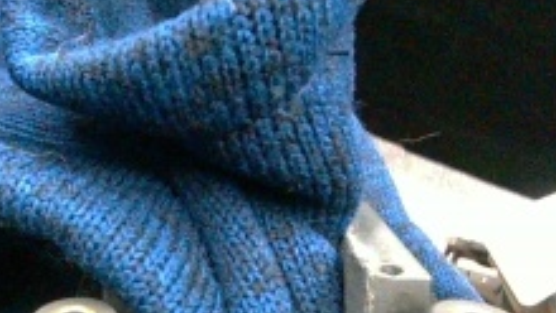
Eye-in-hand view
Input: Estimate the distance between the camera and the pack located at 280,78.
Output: I don't see any pack in this image.
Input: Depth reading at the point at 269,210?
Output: 0.087 m
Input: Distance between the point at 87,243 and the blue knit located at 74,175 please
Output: 0.011 m
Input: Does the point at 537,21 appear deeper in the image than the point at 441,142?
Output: no
